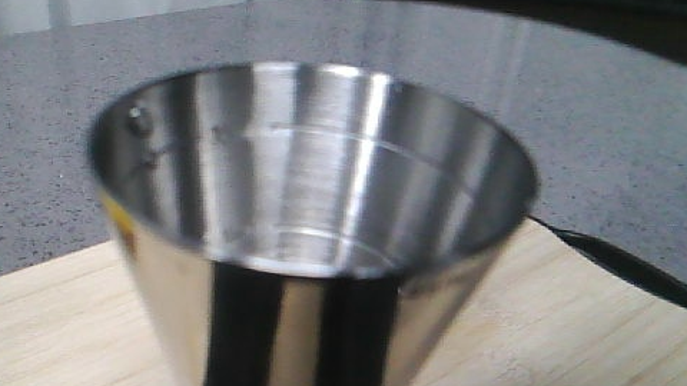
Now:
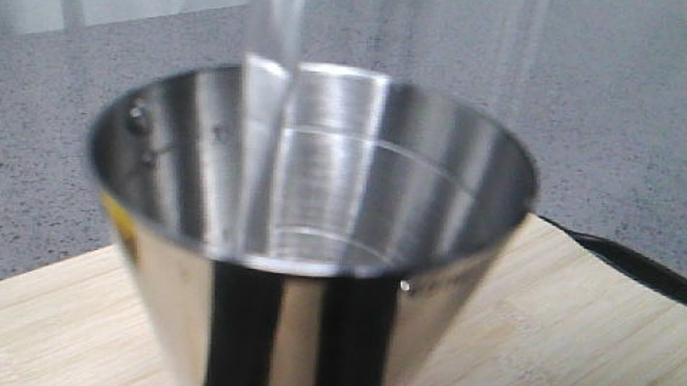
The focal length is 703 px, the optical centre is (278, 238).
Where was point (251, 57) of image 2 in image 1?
moved
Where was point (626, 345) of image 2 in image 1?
[609, 340]
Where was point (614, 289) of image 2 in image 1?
[598, 285]
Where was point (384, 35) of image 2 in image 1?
[371, 34]
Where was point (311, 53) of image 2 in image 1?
[298, 52]
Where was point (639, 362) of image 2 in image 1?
[621, 357]
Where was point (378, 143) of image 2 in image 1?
moved
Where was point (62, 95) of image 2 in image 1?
[48, 95]
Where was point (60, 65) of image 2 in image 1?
[47, 65]
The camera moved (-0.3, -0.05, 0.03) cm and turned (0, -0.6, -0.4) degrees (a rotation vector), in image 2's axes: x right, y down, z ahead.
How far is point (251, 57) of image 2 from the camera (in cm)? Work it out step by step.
Same point in image 1: it moved, so can't triangulate
Depth by eye ≈ 10.5 cm
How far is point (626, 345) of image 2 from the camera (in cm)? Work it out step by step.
Same point in image 1: (609, 340)
Lens distortion: small
Corrected for the turn = (609, 340) rotated by (0, 0.6, 0.4) degrees = (617, 343)
Disparity in x = 617 − 626 = -9 px, too small to triangulate
Depth by eye ≈ 26.9 cm
